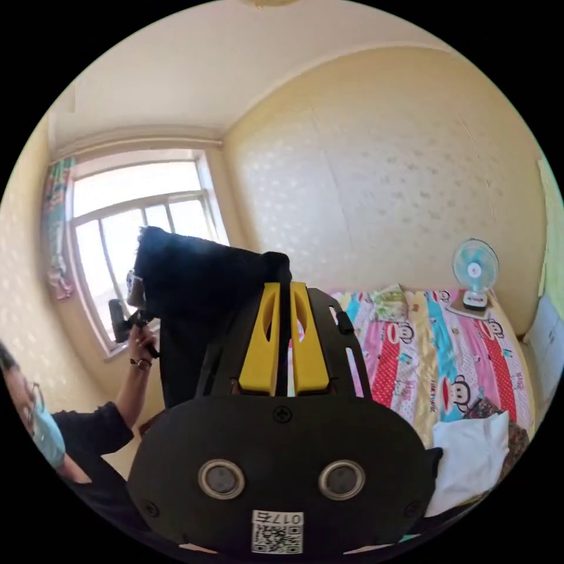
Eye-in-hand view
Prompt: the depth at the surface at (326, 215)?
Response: 1454 millimetres

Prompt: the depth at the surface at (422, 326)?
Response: 829 millimetres

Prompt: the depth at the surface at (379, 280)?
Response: 1400 millimetres

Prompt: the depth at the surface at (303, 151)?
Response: 1279 millimetres

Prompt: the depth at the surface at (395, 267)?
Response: 1266 millimetres

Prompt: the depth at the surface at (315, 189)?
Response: 1404 millimetres

